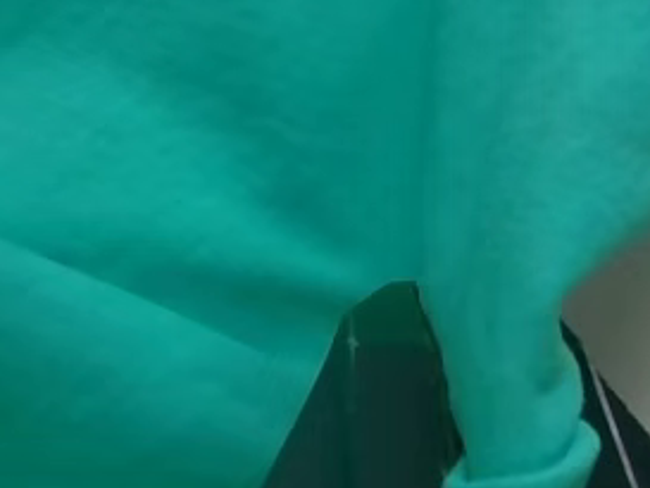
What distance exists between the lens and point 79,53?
0.096 metres

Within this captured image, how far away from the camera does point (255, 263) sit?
94 millimetres

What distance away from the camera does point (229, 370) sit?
9.1 cm

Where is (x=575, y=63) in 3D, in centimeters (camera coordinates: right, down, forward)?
(1.7, -1.3, 6.5)

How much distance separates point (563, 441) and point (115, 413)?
0.042 m

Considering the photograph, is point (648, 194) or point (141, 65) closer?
point (648, 194)

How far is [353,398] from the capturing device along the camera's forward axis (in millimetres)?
67

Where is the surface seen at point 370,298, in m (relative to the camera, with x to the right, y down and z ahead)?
(0.003, 0.004, 0.073)

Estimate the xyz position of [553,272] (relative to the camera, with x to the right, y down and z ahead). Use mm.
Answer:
(15, 2, 64)

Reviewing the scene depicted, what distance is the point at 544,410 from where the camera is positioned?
0.063 m

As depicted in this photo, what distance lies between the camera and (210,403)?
0.291 feet

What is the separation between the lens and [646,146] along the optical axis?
65 millimetres

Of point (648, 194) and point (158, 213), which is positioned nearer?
point (648, 194)

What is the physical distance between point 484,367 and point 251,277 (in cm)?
3.5

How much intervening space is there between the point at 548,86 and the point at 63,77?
0.052 meters

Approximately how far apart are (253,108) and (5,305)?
0.102ft

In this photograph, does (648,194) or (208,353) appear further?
(208,353)

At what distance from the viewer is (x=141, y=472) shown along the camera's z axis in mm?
88

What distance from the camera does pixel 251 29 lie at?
0.096 meters
